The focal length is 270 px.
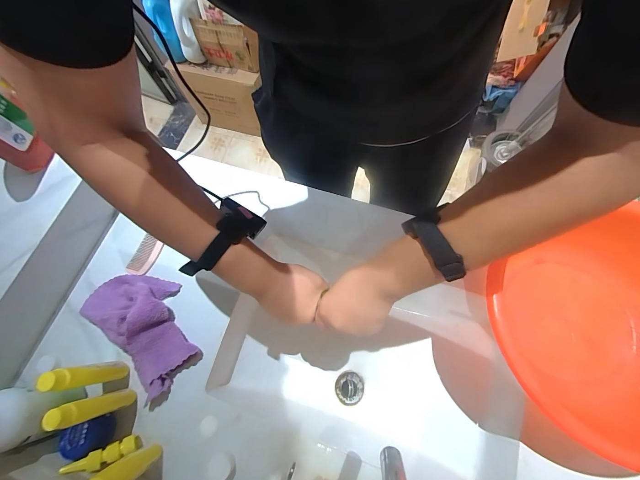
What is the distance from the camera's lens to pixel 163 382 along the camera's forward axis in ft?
1.580

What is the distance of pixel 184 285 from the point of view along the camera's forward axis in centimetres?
54.8

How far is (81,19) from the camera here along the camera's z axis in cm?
24.6

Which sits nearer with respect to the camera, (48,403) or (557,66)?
(48,403)

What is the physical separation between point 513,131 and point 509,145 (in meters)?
0.104

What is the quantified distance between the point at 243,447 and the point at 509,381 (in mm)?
473

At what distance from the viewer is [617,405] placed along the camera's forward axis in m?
0.416

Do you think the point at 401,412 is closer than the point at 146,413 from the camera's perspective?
No

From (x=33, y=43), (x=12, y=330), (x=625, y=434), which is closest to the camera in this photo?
(x=33, y=43)

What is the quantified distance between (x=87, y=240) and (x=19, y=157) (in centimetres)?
17.9

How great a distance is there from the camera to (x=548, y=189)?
0.230 meters

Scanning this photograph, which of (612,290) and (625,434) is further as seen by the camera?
(612,290)

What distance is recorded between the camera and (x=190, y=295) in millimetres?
543

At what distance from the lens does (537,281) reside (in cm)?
53.8

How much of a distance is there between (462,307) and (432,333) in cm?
10.3

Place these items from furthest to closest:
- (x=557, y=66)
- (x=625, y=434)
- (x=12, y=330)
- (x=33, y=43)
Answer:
(x=557, y=66)
(x=12, y=330)
(x=625, y=434)
(x=33, y=43)

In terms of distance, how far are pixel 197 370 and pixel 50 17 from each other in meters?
0.502

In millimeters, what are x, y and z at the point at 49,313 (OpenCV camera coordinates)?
(-532, 145, 535)

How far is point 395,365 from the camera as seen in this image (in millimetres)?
607

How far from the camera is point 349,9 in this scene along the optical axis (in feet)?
0.748

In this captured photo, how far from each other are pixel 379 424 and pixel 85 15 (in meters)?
0.739

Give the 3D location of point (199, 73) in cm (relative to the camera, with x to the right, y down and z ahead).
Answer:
(-58.9, -80.9, 132.5)

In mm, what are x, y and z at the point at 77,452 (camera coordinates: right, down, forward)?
(-375, 329, 421)
